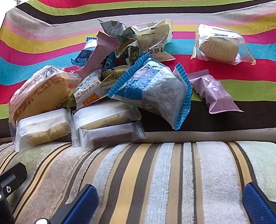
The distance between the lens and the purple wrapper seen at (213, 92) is 7.1 inches.
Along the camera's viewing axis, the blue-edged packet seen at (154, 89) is 7.0 inches out.
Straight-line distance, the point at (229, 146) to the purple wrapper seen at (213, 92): 2.5 inches.
